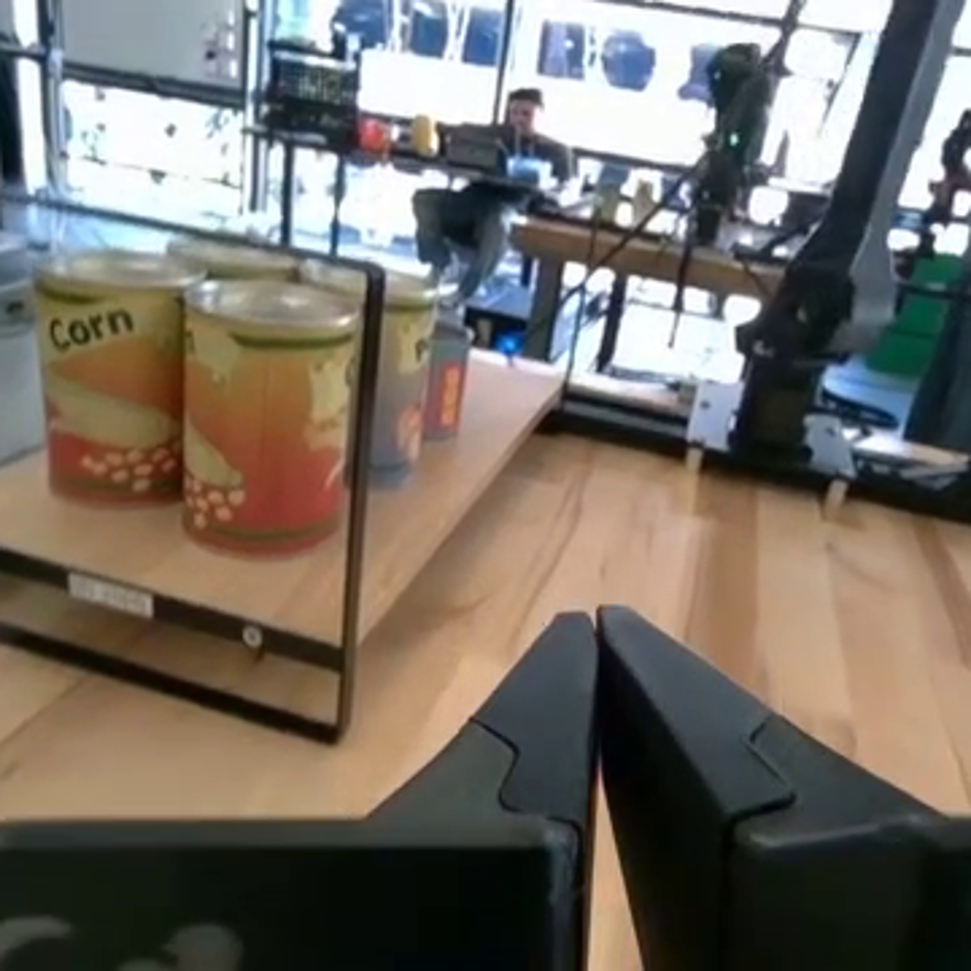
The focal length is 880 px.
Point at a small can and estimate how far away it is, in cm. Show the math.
Position in the image: (109, 295)
Opposite edges: (98, 502), (120, 252)
Size in the image = √((120 - 98)² + (502 - 252)²) = 251 px
Actual size ≈ 10.5 cm
Distance from the camera = focal length × actual size / size in the image = 880 × 10.5 / 251 = 36.8 cm
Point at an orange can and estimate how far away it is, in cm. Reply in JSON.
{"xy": [271, 333], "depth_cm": 32.1}
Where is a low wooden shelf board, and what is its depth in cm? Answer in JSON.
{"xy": [128, 548], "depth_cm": 34.9}
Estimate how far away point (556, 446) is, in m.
0.658
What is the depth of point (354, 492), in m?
0.290
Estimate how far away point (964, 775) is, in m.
0.371
